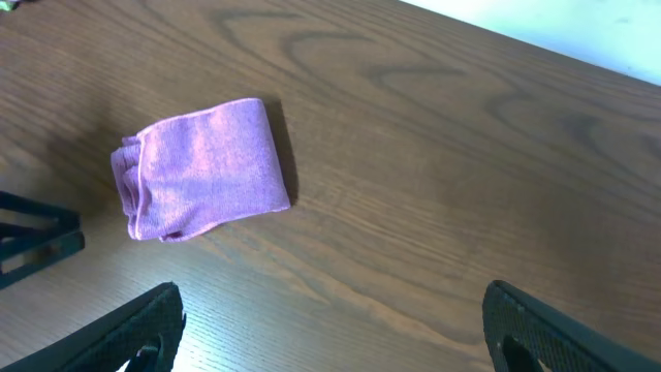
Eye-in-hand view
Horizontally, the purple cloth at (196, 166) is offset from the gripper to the left.
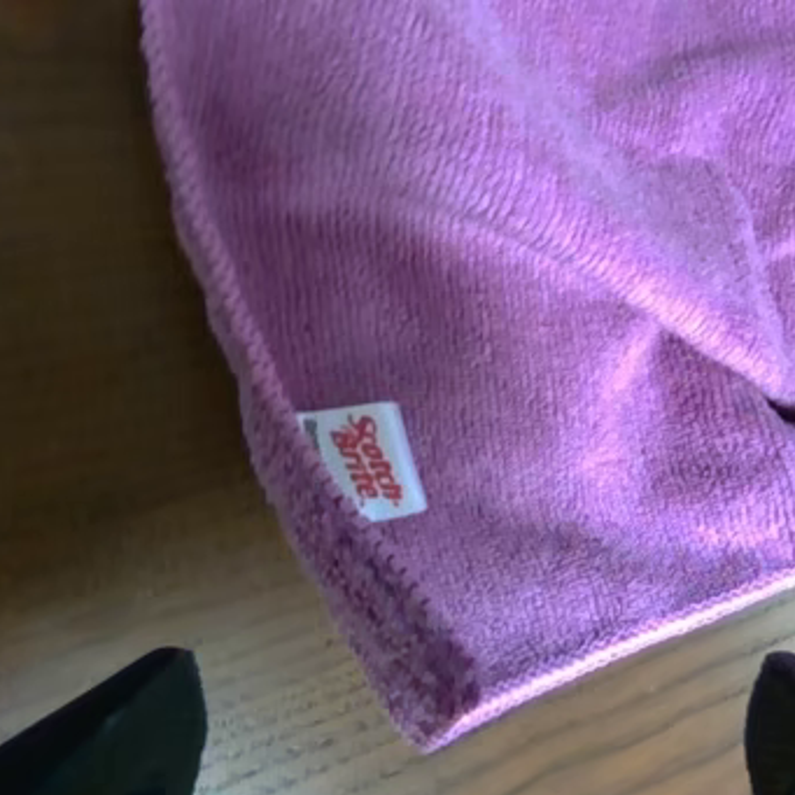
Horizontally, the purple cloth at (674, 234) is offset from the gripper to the right.
